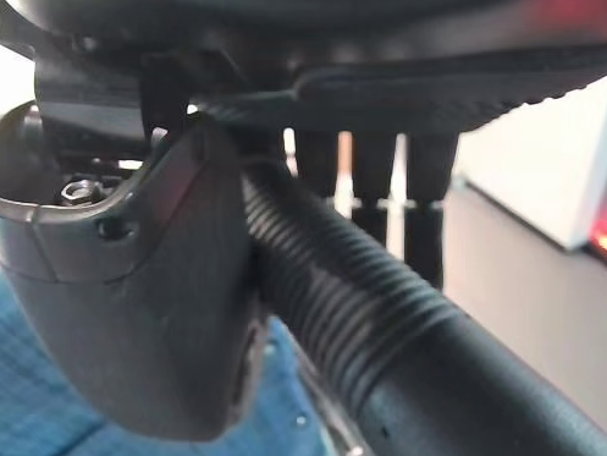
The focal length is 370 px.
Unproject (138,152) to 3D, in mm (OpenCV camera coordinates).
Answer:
(-27, -12, 63)

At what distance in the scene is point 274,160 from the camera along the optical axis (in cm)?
9.9

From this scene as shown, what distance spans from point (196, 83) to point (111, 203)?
2.5 cm

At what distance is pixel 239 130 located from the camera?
91mm

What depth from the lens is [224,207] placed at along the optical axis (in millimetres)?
71

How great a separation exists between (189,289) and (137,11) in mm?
42

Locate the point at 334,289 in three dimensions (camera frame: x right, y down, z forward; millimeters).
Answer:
(6, 12, 70)

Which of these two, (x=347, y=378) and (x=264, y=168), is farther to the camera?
(x=264, y=168)

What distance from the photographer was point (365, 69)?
57 mm

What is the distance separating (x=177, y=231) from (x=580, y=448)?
0.228 ft

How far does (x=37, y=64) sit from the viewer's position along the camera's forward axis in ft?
0.207

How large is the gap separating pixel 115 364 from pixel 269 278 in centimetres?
3.2

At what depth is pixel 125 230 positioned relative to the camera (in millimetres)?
57

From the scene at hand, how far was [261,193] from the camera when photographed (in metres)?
0.090

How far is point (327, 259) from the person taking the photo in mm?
74

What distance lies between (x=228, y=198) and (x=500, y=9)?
0.173ft

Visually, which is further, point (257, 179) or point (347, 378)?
point (257, 179)

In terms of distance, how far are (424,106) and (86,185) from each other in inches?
2.40

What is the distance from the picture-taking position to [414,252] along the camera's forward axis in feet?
0.398

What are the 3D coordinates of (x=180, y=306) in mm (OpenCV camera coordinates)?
(-21, 14, 64)
